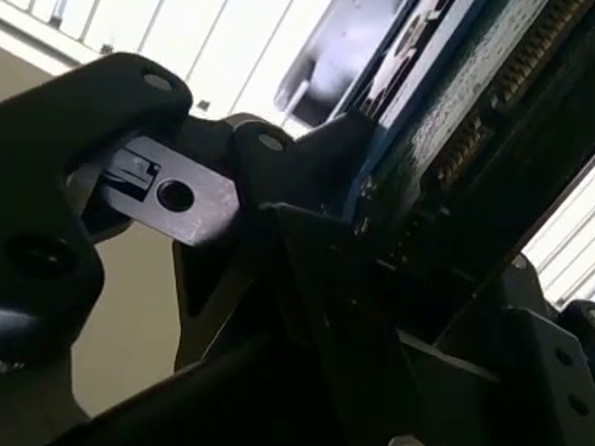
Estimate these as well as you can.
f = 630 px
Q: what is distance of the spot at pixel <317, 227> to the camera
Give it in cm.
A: 9.1 centimeters
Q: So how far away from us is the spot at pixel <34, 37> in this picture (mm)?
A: 493 millimeters
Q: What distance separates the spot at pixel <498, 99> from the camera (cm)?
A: 9.5 centimeters
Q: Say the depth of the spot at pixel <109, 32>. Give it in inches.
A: 18.9 inches
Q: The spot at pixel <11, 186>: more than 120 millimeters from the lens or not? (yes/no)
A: no
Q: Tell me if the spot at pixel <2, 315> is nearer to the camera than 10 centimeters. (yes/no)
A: yes
